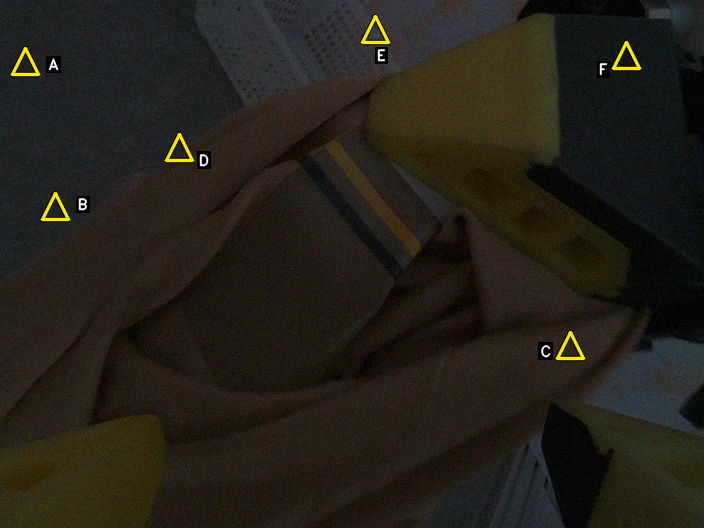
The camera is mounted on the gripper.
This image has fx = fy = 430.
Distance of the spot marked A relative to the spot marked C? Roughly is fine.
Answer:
About 41 centimeters.
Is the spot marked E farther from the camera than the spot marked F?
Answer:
Yep.
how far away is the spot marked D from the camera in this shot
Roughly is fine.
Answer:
About 40 centimeters.
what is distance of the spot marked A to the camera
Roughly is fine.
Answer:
About 32 centimeters.
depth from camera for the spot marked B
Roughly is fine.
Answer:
About 29 centimeters.
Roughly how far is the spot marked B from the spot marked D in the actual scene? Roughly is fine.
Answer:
About 13 centimeters.
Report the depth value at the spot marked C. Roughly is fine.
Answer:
About 9 centimeters.
